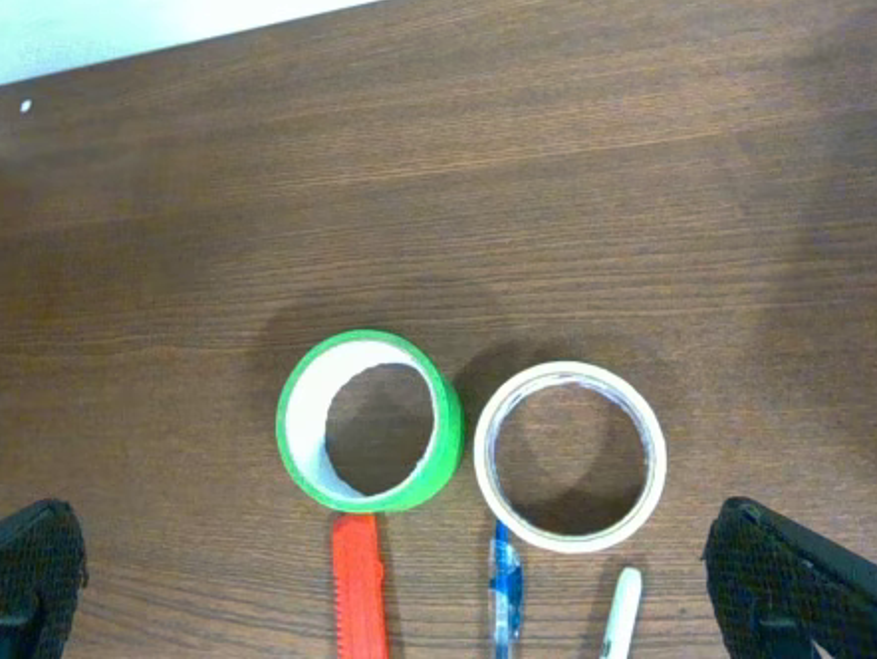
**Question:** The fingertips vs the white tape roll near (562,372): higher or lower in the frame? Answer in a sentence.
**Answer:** In the frame, the fingertips appear lower than the white tape roll near (562,372).

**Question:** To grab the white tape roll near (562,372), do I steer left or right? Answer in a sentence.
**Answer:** From the hand's current position, the white tape roll near (562,372) is to the right.

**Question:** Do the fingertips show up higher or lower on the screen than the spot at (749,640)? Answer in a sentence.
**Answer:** In the photo, the fingertips appear higher than the spot at (749,640).

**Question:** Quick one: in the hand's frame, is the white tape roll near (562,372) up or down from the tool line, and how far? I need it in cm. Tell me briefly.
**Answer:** Move 10 cm down.

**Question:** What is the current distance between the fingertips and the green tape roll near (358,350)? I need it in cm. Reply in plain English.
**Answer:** Straight-line range from the fingertips to the green tape roll near (358,350): 25 cm.

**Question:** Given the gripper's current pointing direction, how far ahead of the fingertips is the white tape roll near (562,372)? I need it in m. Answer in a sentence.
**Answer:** The forward offset of the white tape roll near (562,372) from the gripper's fingertips along the gripper's axis is 0.21 m.

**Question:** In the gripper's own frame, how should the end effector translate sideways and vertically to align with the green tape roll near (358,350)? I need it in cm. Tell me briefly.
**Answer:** Move 2 cm to the left and 10 cm down.

